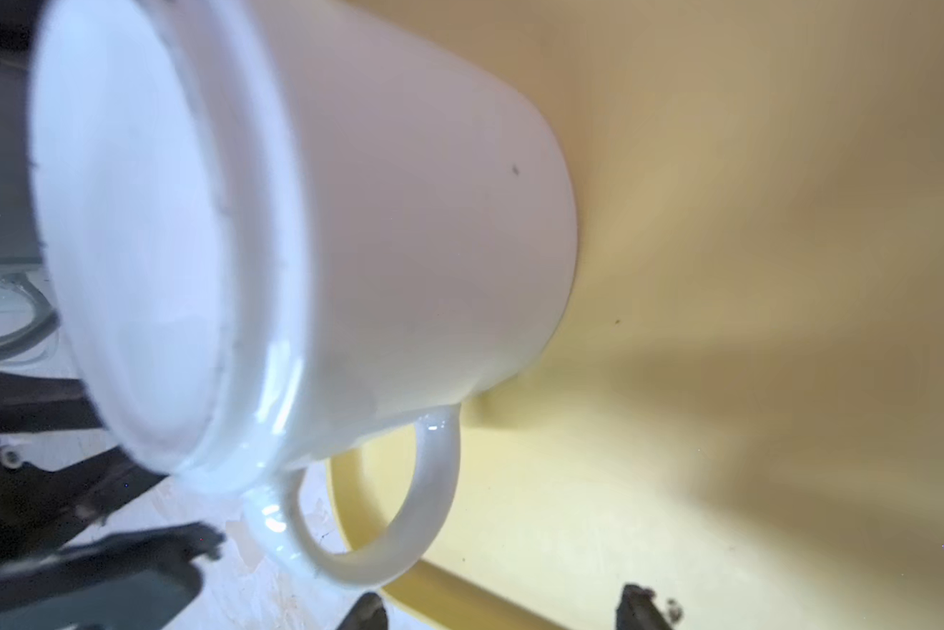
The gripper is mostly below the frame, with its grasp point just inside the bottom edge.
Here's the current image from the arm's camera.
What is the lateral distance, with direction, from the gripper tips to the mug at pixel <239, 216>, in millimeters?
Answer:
Left by 29 mm
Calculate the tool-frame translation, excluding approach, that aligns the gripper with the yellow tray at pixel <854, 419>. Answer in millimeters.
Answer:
Right by 69 mm, then up by 34 mm
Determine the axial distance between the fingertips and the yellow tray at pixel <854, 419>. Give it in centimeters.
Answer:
1.2 cm
